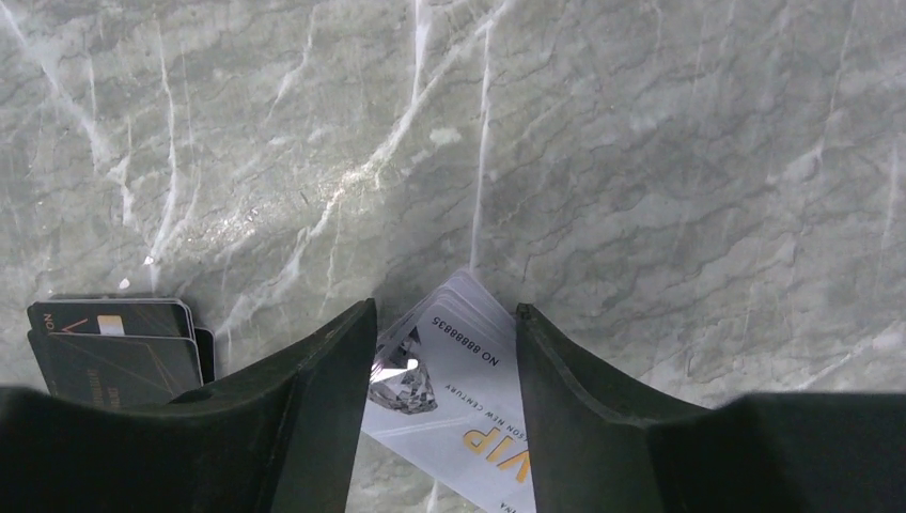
from the fingertips, is the black card at (105,371) under 30 cm away Answer: Yes
